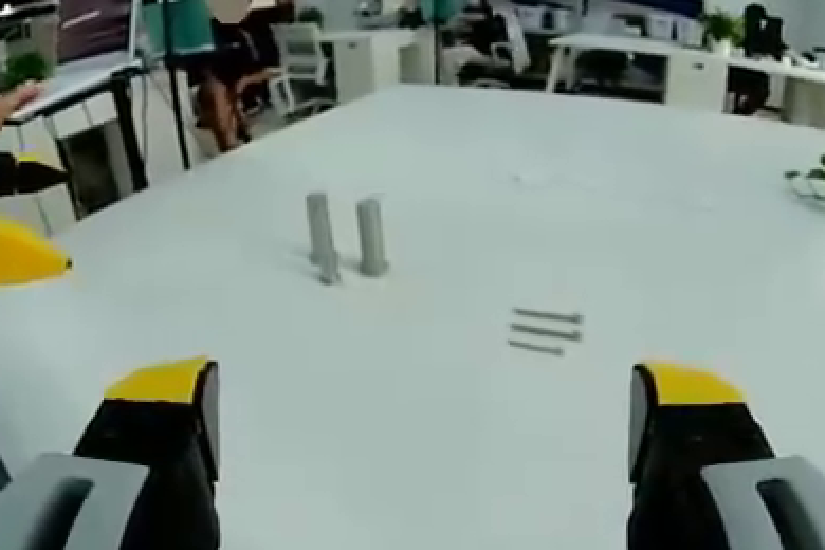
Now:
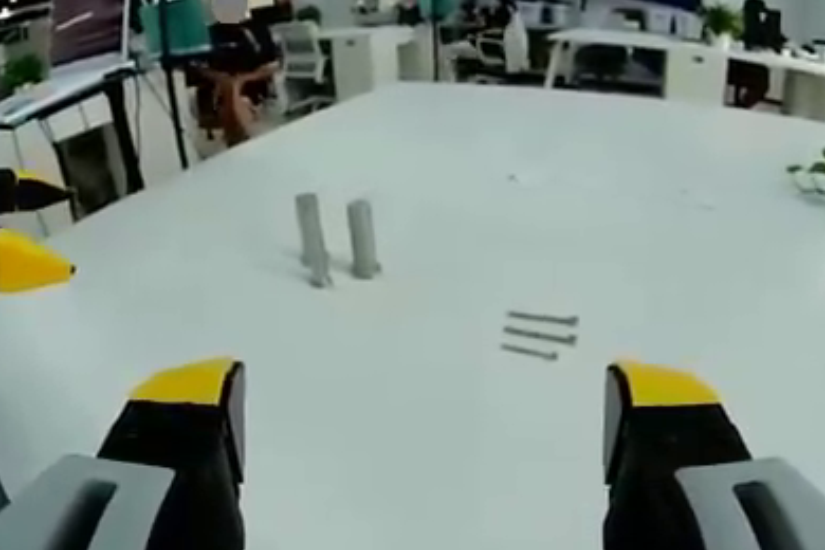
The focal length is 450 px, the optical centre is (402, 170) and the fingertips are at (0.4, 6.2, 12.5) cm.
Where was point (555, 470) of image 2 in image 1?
[561, 468]
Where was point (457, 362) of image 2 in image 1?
[465, 358]
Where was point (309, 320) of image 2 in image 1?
[317, 316]
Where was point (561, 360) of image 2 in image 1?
[567, 356]
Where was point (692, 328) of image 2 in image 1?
[695, 327]
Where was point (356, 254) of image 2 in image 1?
[365, 253]
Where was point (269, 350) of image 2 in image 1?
[275, 345]
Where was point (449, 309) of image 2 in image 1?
[456, 307]
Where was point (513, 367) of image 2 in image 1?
[519, 363]
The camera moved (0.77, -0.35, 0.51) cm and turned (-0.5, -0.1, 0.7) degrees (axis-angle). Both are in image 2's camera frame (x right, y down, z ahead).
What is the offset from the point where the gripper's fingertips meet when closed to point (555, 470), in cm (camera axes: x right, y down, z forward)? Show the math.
In image 1: (561, 468)
Lens distortion: too large to triangulate
Depth ≈ 18.5 cm
Right of the camera ≈ 7.9 cm
Down from the camera ≈ 15.6 cm
From the fingertips = (right, down, depth) − fingertips = (7.9, 15.6, 18.5) − (0.4, 6.2, 12.5) = (7.5, 9.4, 6.0) cm
Would the fingertips close on that exact spot? no
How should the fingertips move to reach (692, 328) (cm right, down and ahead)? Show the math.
In image 1: (695, 327)
Lens distortion: too large to triangulate
Depth ≈ 26.5 cm
Right of the camera ≈ 21.3 cm
Down from the camera ≈ 11.7 cm
From the fingertips = (right, down, depth) − fingertips = (21.3, 11.7, 26.5) − (0.4, 6.2, 12.5) = (20.9, 5.5, 14.0) cm
Would the fingertips close on that exact spot? no
